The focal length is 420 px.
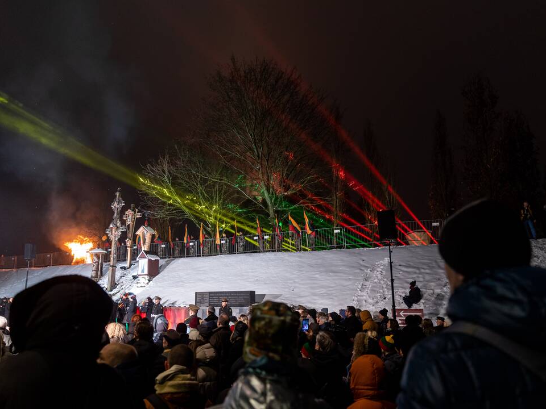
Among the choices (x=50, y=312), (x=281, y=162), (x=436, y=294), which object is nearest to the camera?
(x=50, y=312)

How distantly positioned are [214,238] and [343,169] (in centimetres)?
1096

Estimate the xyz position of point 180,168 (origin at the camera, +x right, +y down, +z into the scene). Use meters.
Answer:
(-7.62, -2.94, 34.53)

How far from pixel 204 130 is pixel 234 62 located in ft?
18.6

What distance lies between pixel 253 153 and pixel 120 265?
41.5 ft

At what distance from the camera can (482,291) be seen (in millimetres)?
1449

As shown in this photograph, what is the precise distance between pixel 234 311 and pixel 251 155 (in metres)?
15.9

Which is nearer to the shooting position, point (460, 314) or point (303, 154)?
point (460, 314)

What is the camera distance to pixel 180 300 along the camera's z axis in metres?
21.0

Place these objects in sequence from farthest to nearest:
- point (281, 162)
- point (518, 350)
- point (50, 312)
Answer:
point (281, 162), point (50, 312), point (518, 350)

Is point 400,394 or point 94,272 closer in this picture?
point 400,394

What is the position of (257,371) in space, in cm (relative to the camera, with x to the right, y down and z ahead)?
(-6, 65, 164)

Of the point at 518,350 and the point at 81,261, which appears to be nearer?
the point at 518,350

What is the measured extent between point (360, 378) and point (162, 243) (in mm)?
29748

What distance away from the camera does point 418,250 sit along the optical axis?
21485 mm

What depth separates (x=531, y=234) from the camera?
19.6 m

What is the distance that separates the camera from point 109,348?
3396mm

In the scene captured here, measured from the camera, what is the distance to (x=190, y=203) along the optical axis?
3438 centimetres

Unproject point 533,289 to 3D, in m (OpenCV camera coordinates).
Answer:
(0.86, 0.28, 1.40)

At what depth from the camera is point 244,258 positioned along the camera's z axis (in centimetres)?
2589

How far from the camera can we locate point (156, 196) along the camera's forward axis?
3367 centimetres

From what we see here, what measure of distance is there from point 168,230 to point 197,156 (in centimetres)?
965

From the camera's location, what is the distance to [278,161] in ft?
102
